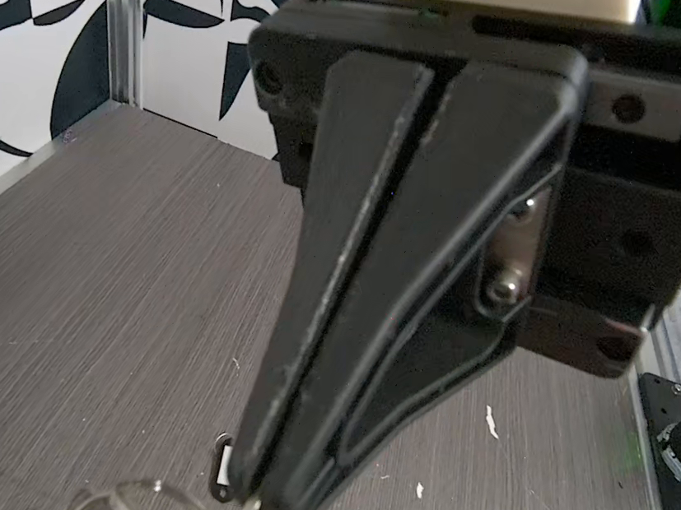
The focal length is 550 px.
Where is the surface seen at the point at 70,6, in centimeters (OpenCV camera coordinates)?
(-33.1, -28.1, 67.5)

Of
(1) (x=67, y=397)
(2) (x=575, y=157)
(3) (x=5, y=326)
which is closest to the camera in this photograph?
(2) (x=575, y=157)

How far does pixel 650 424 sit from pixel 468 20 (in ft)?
1.874

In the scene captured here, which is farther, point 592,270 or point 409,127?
point 592,270

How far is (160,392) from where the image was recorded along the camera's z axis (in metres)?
0.455

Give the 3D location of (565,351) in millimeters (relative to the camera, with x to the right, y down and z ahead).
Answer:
(54, 22, 135)

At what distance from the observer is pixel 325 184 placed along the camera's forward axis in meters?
0.101

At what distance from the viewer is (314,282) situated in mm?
93

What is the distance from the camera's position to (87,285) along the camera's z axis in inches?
20.51

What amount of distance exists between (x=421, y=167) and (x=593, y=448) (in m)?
0.529

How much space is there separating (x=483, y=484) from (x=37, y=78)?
2.103ft

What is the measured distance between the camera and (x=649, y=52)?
10.8cm

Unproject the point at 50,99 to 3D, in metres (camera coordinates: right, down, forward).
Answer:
(-0.364, -0.182, 0.685)

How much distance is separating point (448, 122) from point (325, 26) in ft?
0.125

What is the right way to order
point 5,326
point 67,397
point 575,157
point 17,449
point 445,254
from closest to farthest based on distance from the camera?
1. point 445,254
2. point 575,157
3. point 17,449
4. point 67,397
5. point 5,326

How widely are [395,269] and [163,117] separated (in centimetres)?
83.1

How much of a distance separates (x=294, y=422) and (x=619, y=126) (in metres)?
0.083

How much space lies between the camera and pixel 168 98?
82.5 centimetres

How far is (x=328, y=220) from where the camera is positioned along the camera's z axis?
0.097 meters

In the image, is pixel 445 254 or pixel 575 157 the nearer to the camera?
pixel 445 254

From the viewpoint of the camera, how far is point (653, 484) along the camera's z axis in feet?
1.716

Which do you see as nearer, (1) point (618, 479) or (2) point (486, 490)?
(2) point (486, 490)

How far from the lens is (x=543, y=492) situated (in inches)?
19.08
